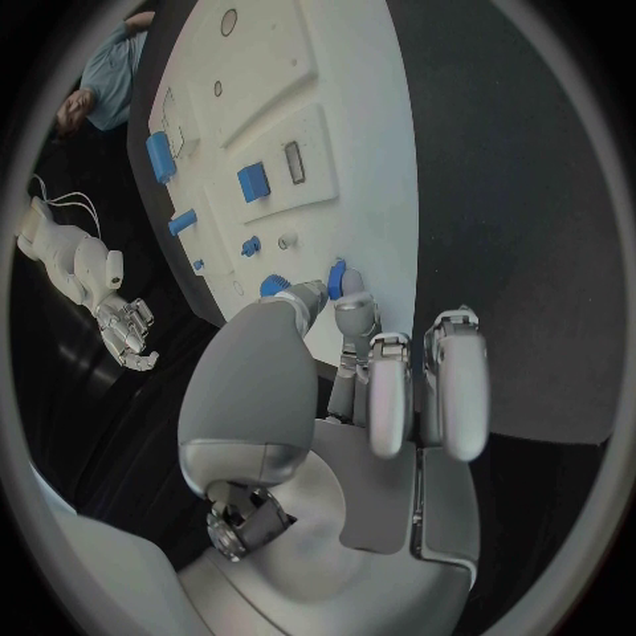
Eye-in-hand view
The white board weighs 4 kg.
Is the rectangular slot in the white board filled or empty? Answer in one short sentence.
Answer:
The rectangular slot is empty.
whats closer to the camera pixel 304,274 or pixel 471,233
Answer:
Pixel 471,233 is nearer the lens.
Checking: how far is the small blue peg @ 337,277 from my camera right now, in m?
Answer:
That's 0.129 meters.
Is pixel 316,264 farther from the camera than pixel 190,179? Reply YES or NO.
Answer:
NO
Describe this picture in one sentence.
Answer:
A grey robot hand holds a small blue piece over a white board with cut-out holes and other blue parts, while a second robot hand and a person are visible off to the left.
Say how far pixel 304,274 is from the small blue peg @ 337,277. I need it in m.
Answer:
Close to 0.050 meters.
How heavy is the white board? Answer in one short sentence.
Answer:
The white board weighs 4 kg.
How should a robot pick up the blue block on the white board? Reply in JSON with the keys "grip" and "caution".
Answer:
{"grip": "pinch it by two opposite flat sides", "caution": "lift it straight up so it does not knock the nearby parts"}
